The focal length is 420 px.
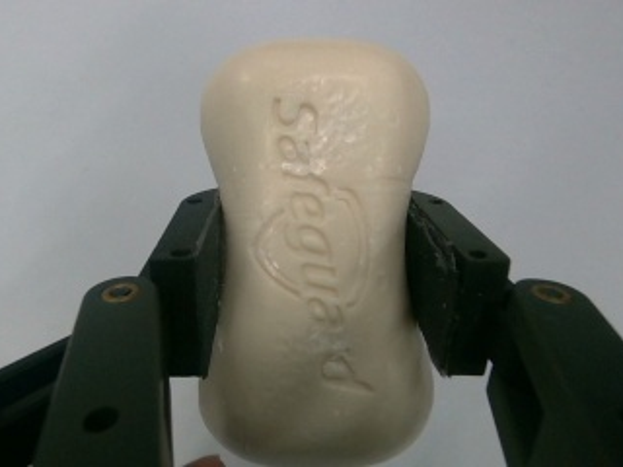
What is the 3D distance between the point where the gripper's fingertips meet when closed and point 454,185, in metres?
0.12

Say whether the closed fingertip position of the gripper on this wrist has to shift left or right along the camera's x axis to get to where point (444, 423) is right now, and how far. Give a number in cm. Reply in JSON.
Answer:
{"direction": "right", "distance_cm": 5.9}

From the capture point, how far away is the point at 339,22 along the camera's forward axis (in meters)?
0.22

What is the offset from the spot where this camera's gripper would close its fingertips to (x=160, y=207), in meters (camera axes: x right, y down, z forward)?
(-0.069, -0.008, 0.088)

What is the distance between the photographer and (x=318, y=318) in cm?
7.5

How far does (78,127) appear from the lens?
0.20 meters

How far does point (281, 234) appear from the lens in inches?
2.97

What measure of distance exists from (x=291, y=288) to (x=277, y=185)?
0.02m

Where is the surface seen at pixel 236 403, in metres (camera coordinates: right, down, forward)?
(-0.014, 0.031, 0.076)

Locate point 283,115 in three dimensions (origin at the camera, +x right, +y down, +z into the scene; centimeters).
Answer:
(-0.5, -2.1, 7.5)

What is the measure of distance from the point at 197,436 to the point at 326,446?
0.12 metres

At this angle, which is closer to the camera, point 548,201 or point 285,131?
point 285,131

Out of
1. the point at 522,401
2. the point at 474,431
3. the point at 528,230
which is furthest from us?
the point at 528,230

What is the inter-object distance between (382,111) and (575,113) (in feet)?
0.63

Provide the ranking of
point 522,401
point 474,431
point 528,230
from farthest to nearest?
1. point 528,230
2. point 474,431
3. point 522,401

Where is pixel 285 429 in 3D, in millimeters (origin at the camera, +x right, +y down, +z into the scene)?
(-5, 34, 74)

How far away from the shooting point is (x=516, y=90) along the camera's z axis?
0.726 ft

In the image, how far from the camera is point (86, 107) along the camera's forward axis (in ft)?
0.67

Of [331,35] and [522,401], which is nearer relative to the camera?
[522,401]

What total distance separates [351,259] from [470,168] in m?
0.16

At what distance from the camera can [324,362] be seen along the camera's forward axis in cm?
7.4

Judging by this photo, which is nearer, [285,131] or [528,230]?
[285,131]

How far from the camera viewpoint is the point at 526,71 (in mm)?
224

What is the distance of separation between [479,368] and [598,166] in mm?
189

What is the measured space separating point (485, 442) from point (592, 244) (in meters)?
0.11

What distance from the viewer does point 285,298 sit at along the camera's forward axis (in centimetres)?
7.5

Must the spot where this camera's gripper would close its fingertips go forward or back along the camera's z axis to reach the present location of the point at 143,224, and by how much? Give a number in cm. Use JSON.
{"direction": "forward", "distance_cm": 8.5}
